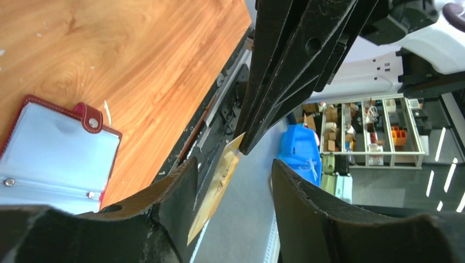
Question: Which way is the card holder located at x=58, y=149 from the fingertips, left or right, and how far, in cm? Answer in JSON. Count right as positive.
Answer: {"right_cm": -17.2}

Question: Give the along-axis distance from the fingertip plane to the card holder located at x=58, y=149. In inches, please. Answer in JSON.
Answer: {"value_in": 2.0}

